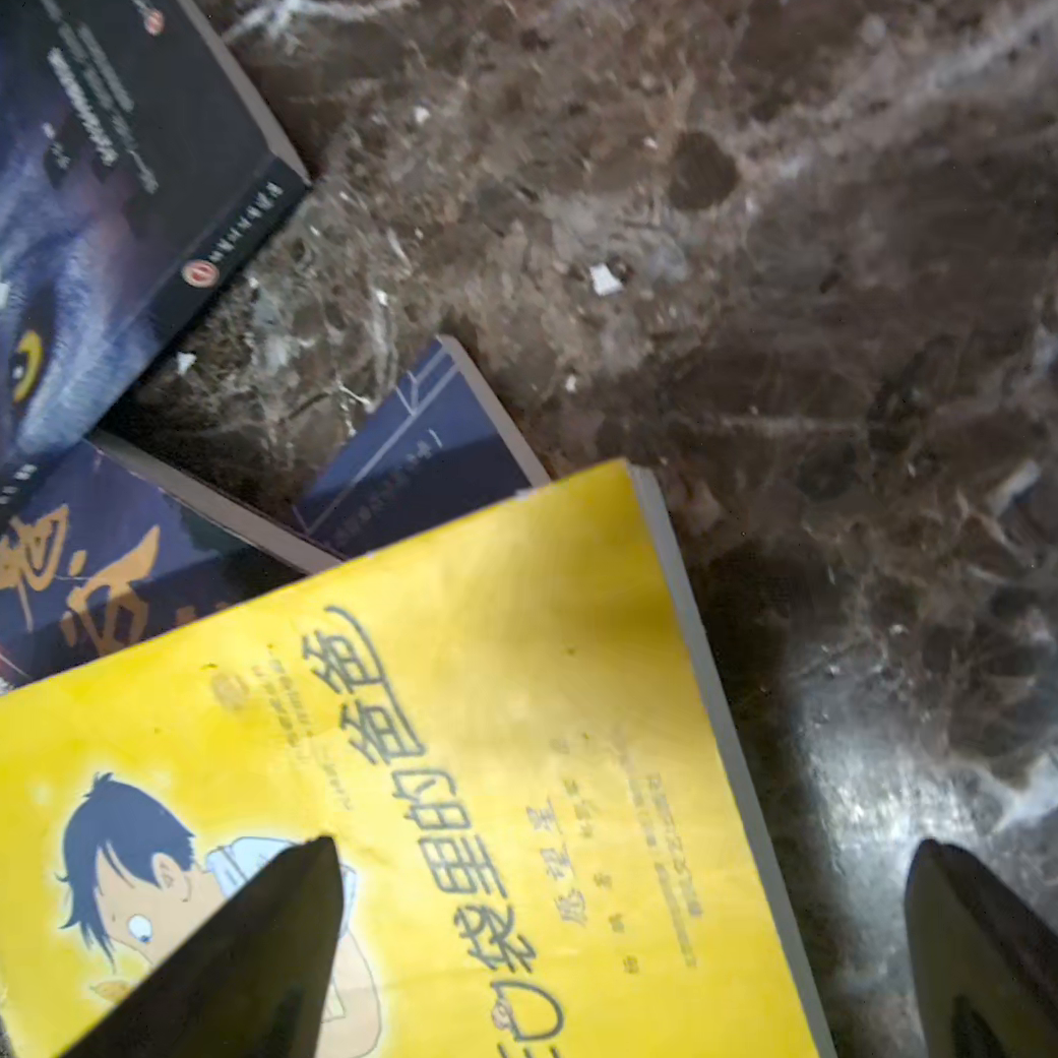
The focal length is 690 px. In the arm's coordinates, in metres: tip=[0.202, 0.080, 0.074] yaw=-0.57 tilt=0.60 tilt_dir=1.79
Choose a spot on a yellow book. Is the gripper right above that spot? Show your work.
Yellow book: pixel (459, 705)
Spot straight below the gripper: (691, 775)
Offset right in the picture ~ -0.047 m
Offset up in the picture ~ 0.008 m
Picture right, in the arm's axes = (cos(yaw), sin(yaw)) = (cos(-0.57), sin(-0.57)) = (0.842, -0.540)
Picture up, in the arm's axes = (-sin(yaw), cos(yaw)) = (0.540, 0.842)
Move = offset right * picture right + offset up * picture up = -0.047 * (0.842, -0.540) + 0.008 * (0.540, 0.842) = (-0.035, 0.032) m
New position = tip + move = (0.202, 0.080) + (-0.035, 0.032) = (0.167, 0.112) m
Length of the move = sqrt((-0.035)**2 + 0.032**2) = 0.047 m
Lined up (within 0.02 m)? 0.047 >= 0.02, so no
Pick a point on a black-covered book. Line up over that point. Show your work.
Black-covered book: pixel (94, 172)
Spot straight below the gripper: (691, 775)
Offset right in the picture ~ -0.196 m
Offset up in the picture ~ 0.137 m
Picture right, in the arm's axes = (cos(yaw), sin(yaw)) = (cos(-0.57), sin(-0.57)) = (0.842, -0.540)
Picture up, in the arm's axes = (-sin(yaw), cos(yaw)) = (0.540, 0.842)
Move = offset right * picture right + offset up * picture up = -0.196 * (0.842, -0.540) + 0.137 * (0.540, 0.842) = (-0.091, 0.221) m
New position = tip + move = (0.202, 0.080) + (-0.091, 0.221) = (0.111, 0.301) m
Length of the move = sqrt((-0.091)**2 + 0.221**2) = 0.239 m
Lined up already (within 0.02 m)? 0.239 >= 0.02, so no
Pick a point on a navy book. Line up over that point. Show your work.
Navy book: pixel (439, 455)
Spot straight below the gripper: (691, 775)
Offset right in the picture ~ -0.073 m
Offset up in the picture ~ 0.055 m
Picture right, in the arm's axes = (cos(yaw), sin(yaw)) = (cos(-0.57), sin(-0.57)) = (0.842, -0.540)
Picture up, in the arm's axes = (-sin(yaw), cos(yaw)) = (0.540, 0.842)
Move = offset right * picture right + offset up * picture up = -0.073 * (0.842, -0.540) + 0.055 * (0.540, 0.842) = (-0.032, 0.086) m
New position = tip + move = (0.202, 0.080) + (-0.032, 0.086) = (0.170, 0.166) m
Length of the move = sqrt((-0.032)**2 + 0.086**2) = 0.092 m
Lined up already (within 0.02 m)? 0.092 >= 0.02, so no
